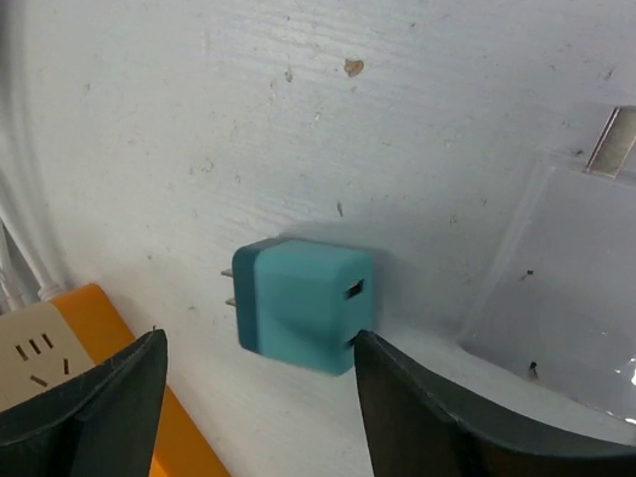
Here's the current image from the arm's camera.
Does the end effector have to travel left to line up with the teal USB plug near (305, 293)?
no
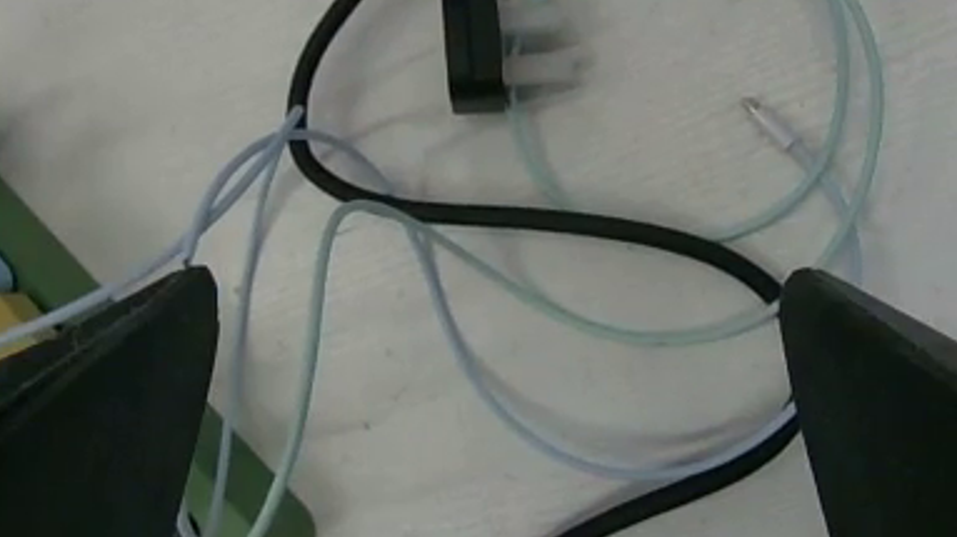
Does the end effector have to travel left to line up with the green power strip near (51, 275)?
yes
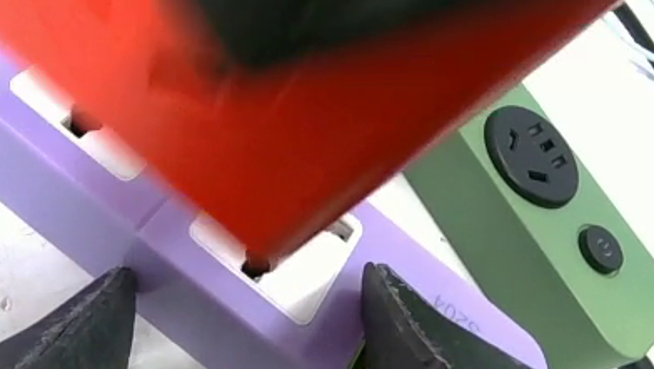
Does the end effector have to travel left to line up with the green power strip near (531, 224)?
no
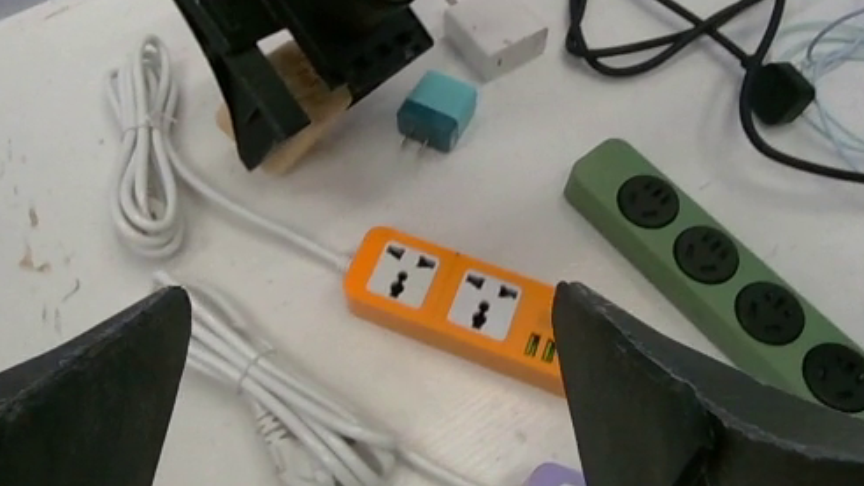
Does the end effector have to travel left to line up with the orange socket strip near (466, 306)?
no
